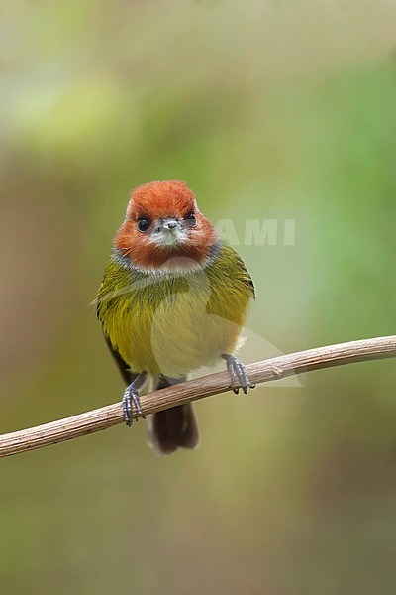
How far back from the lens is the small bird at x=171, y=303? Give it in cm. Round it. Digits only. 32
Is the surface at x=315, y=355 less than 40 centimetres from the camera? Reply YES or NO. YES
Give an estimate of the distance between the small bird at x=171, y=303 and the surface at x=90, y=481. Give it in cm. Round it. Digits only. 6
